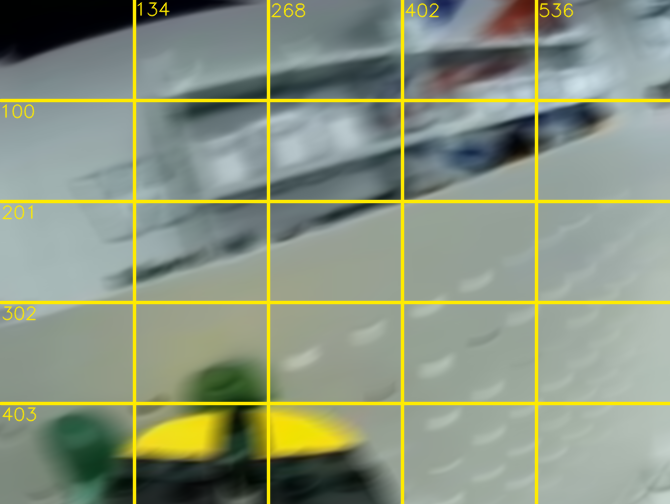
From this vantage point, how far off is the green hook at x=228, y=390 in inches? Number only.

4.7

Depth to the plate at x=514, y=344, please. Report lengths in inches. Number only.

6.7

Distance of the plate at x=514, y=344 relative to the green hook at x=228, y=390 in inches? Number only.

4.9

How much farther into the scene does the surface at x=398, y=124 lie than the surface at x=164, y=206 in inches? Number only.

14.4

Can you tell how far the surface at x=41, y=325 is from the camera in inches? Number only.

3.9

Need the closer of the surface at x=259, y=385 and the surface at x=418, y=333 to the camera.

surface at x=259, y=385

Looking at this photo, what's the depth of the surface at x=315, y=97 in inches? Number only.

106.7

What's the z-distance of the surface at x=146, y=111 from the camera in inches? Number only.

90.3

